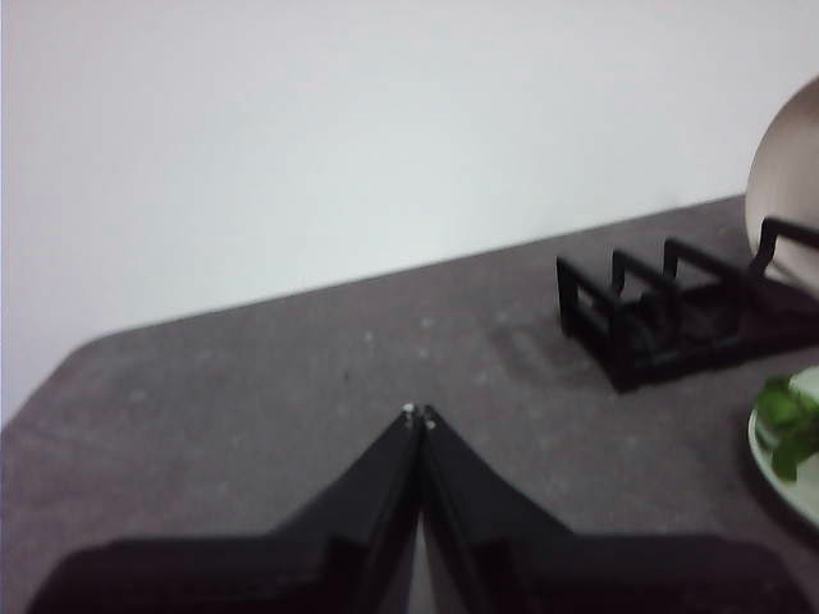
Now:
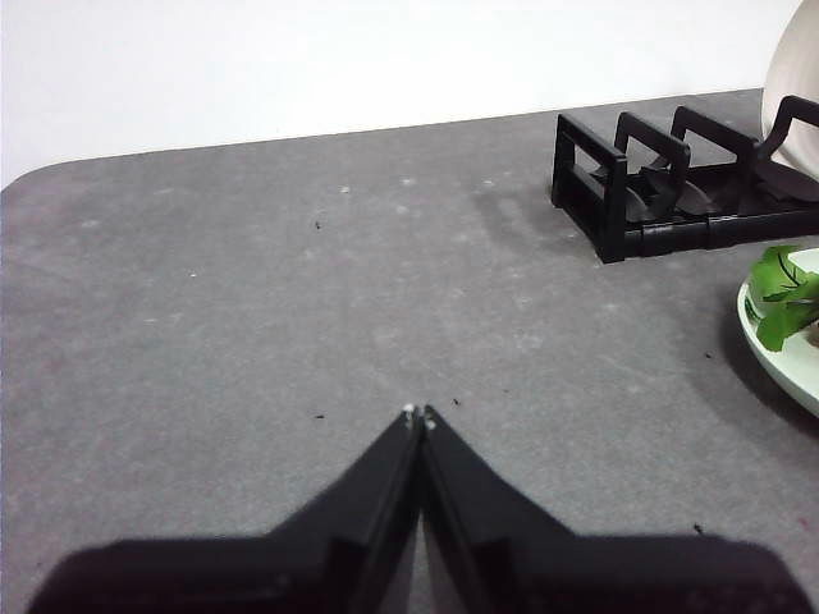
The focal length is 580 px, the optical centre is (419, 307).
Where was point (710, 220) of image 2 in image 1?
[714, 343]
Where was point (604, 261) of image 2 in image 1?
[619, 392]
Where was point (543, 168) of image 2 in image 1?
[551, 296]
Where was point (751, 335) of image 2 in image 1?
[765, 467]
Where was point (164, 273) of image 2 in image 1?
[209, 441]
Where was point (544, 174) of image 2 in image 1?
[553, 303]
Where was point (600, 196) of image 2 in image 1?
[605, 331]
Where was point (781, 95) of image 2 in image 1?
[761, 215]
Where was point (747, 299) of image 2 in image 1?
[758, 429]
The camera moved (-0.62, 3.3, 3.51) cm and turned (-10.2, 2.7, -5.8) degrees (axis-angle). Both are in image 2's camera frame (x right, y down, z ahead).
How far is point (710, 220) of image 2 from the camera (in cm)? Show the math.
Same point in image 1: (714, 343)
Lens distortion: small
Without the rotation = (714, 343) rotated by (10.2, -2.7, 5.8) degrees = (681, 268)
Shift in y = 268 - 220 = 48 px
Pixels from centre = 268 - 307 = -39 px
Depth = (focal length * move down - pixels from centre * move ahead) / shift = (580 * 3.3 - (-39) * 3.51) / 48 = (1914 - (-136.89)) / 48 = 2050.89 / 48 = 42.7 cm
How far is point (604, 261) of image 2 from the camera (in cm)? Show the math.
Same point in image 1: (619, 392)
Lens distortion: small
Without the rotation = (619, 392) rotated by (10.2, -2.7, 5.8) degrees = (582, 306)
Shift in y = 306 - 261 = 45 px
Pixels from centre = 306 - 307 = -1 px
Depth = (focal length * move down - pixels from centre * move ahead) / shift = (580 * 3.3 - (-1) * 3.51) / 45 = (1914 - (-3.51)) / 45 = 1917.51 / 45 = 42.6 cm
